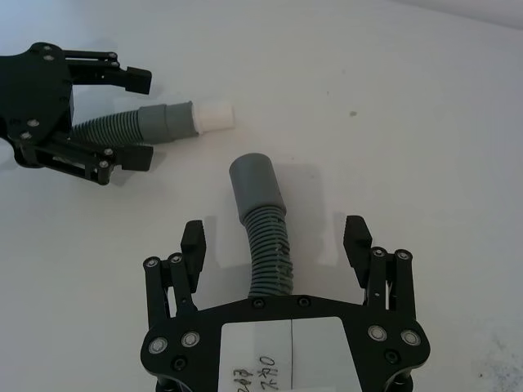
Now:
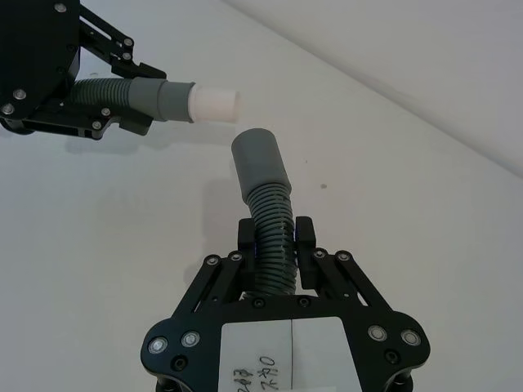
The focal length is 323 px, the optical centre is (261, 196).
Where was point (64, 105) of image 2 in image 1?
moved
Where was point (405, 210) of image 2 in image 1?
[428, 128]
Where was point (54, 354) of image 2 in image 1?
[87, 356]
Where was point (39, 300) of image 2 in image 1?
[63, 307]
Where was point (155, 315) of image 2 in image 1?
hidden
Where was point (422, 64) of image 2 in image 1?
out of view
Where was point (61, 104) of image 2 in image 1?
moved
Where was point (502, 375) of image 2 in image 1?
out of view
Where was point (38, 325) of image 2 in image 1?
[67, 331]
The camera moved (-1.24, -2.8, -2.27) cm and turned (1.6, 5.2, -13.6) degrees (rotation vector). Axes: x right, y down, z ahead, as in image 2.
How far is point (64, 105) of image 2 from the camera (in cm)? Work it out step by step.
Match in image 1: it moved, so can't triangulate
Estimated depth ≈ 17.9 cm
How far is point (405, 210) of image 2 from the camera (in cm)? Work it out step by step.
Match in image 1: (428, 128)
Lens distortion: small
Corrected for the turn = (428, 128) rotated by (-1.6, -5.2, 13.6) degrees = (402, 176)
Parallax in y = 176 - 210 = -34 px
Pixels from centre = 176 - 196 = -20 px
Depth = (focal length · move down - pixels from centre · move ahead) / parallax = (323 · (-2.8) - (-20) · (-2.27)) / (-34) = (-904.4 - 45.4) / (-34) = -949.8 / (-34) = 27.9 cm
